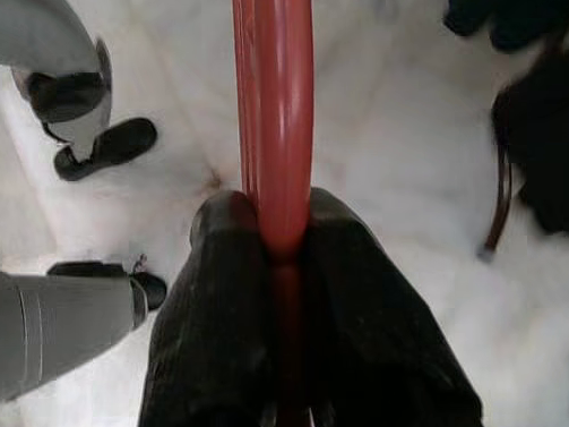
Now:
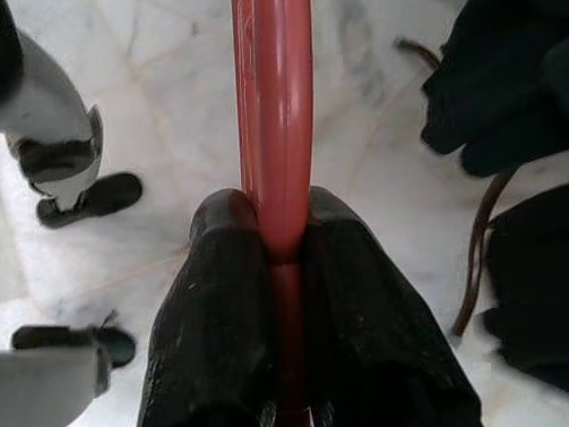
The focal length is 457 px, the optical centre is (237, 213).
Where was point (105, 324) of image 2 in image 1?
[136, 269]
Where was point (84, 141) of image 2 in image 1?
[93, 72]
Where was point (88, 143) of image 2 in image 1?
[97, 75]
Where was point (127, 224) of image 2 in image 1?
[145, 170]
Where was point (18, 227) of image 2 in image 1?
[39, 183]
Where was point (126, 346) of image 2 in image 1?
[158, 288]
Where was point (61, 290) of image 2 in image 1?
[88, 241]
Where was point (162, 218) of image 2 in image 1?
[179, 160]
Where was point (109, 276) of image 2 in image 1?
[133, 223]
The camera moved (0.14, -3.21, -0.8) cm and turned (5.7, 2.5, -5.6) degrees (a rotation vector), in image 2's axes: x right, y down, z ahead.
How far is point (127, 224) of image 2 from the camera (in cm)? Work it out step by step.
Same point in image 1: (145, 170)
Lens distortion: small
Without the rotation = (145, 170) rotated by (-5.7, -2.5, 5.6) degrees = (127, 206)
Parallax in y = 206 - 224 = -18 px
Pixels from centre = 206 - 213 = -7 px
Depth = (focal length × move down - pixels from centre × move ahead) / parallax = (457 × (-3.21) - (-7) × (-0.8)) / (-18) = (-1466.97 - 5.6) / (-18) = -1472.57 / (-18) = 81.8 cm
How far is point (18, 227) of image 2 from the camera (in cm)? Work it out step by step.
Same point in image 1: (39, 183)
Lens distortion: small
Without the rotation = (39, 183) rotated by (-5.7, -2.5, 5.6) degrees = (17, 208)
Parallax in y = 208 - 227 = -19 px
Pixels from centre = 208 - 213 = -5 px
Depth = (focal length × move down - pixels from centre × move ahead) / parallax = (457 × (-3.21) - (-5) × (-0.8)) / (-19) = (-1466.97 - 4) / (-19) = -1470.97 / (-19) = 77.4 cm
